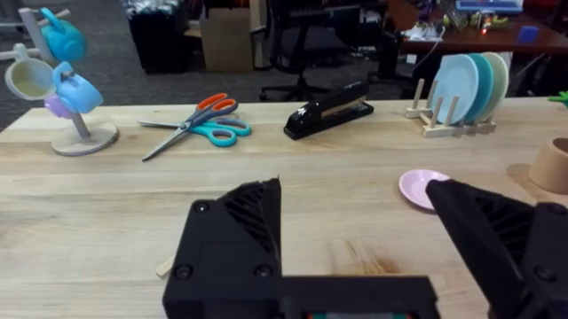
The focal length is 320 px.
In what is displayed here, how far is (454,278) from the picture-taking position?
331 mm

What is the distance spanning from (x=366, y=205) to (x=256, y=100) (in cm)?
225.4

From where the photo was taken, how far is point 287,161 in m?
0.496

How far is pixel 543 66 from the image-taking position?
2248 mm

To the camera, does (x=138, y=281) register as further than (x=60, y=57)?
No

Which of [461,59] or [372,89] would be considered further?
[372,89]

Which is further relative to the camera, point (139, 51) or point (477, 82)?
point (139, 51)

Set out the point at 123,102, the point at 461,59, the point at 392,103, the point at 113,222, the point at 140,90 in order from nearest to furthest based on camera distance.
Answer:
1. the point at 113,222
2. the point at 461,59
3. the point at 392,103
4. the point at 123,102
5. the point at 140,90

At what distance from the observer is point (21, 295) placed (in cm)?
32.0

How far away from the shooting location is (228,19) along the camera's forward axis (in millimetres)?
2818

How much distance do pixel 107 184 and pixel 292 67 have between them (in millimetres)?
1766

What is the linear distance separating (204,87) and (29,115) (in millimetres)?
2244

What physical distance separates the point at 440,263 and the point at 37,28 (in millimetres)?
596

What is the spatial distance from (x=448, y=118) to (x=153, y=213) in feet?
1.569

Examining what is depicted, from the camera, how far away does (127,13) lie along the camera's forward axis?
2733 mm

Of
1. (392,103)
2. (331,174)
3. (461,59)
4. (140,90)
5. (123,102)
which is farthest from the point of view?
(140,90)

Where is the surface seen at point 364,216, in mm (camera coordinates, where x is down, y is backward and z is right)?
(67, -402, 103)

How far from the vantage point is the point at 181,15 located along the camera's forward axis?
3010 mm

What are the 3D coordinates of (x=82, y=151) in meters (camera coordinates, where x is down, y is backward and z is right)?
(-0.017, -0.515, -0.316)

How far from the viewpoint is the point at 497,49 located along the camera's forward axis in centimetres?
130.0

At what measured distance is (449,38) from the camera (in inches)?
53.09

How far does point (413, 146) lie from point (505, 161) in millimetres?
133

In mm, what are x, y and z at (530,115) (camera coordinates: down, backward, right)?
(-88, -605, 467)
